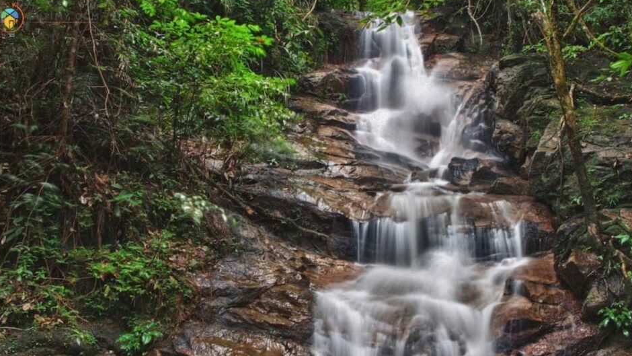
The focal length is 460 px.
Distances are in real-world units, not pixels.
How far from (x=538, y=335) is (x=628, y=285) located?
42.8 inches

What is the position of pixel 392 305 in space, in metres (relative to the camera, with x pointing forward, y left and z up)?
(5.73, -0.96, -1.58)

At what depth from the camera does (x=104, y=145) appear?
5354mm

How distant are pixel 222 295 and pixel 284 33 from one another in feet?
23.3

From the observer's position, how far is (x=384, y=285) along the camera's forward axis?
6.34m

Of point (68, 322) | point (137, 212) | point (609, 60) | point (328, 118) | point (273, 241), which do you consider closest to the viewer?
point (68, 322)

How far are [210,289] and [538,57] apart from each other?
779cm

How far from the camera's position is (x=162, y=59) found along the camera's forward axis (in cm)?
569

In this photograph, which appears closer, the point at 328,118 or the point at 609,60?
the point at 609,60

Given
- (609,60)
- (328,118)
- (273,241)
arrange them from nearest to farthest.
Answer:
1. (273,241)
2. (609,60)
3. (328,118)

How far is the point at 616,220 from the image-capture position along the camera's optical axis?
5.44 metres

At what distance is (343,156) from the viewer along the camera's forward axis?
9070 millimetres

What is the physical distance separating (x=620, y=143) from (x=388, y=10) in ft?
14.6

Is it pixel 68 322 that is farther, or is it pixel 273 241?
pixel 273 241

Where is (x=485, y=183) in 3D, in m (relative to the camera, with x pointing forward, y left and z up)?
(8.35, -3.07, -0.10)

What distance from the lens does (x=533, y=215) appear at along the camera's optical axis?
23.0ft

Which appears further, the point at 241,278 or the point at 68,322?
the point at 241,278

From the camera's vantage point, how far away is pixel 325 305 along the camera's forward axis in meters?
5.68

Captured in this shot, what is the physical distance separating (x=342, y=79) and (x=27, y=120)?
26.8ft

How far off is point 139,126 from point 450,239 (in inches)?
184

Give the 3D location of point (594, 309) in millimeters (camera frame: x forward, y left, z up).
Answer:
(4994, -3046, -1440)

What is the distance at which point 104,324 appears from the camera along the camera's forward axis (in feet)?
15.6

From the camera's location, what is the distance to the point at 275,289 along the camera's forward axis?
5678mm
